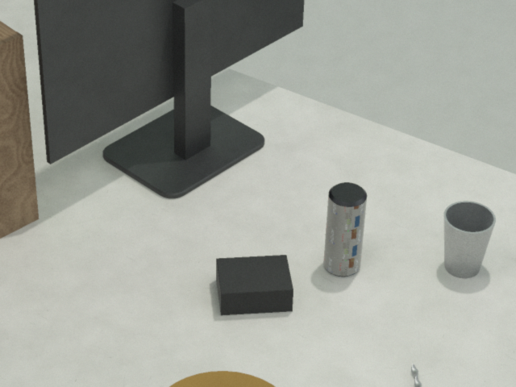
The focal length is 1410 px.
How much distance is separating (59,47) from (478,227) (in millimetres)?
638

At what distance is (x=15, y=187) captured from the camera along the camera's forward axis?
6.602 feet

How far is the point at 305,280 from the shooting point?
198.6cm

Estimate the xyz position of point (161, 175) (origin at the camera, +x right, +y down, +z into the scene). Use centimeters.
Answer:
(-14.7, -2.8, 215.4)

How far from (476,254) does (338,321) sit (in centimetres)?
22.0

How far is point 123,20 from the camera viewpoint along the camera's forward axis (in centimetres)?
197.4

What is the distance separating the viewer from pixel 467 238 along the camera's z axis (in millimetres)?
1941

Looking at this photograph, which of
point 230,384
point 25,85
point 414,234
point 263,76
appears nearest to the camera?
point 230,384

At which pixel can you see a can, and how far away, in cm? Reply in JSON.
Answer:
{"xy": [344, 229], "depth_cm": 193.6}

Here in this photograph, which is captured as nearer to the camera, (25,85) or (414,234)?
(25,85)

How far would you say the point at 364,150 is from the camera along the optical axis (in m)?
2.24

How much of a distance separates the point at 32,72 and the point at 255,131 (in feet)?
1.36

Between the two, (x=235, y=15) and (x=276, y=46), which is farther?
(x=276, y=46)

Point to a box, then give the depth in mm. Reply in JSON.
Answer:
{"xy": [254, 285], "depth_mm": 1915}

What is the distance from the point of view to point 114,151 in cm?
220.0

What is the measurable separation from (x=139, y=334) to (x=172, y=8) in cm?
48.1

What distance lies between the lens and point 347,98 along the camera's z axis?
159.11 inches

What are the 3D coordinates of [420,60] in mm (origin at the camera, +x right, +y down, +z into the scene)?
(485, -396, 4212)

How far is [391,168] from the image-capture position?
2.20 metres
